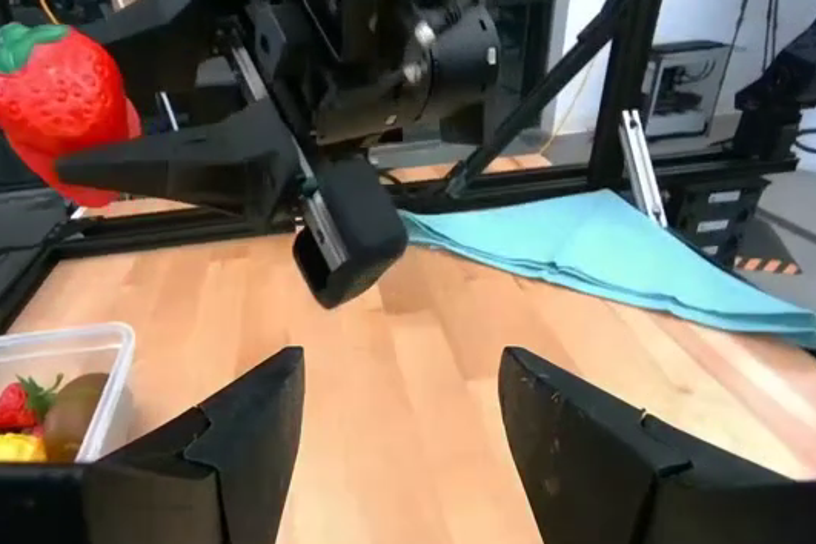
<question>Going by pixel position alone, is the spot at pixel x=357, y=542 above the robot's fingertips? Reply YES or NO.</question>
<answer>NO.</answer>
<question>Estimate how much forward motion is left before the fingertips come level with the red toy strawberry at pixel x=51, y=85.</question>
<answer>Approximately 7.3 centimeters.</answer>
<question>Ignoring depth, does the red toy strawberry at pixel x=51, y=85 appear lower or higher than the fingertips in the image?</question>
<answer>Higher.</answer>
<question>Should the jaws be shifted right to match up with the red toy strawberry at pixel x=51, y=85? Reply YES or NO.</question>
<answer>NO.</answer>
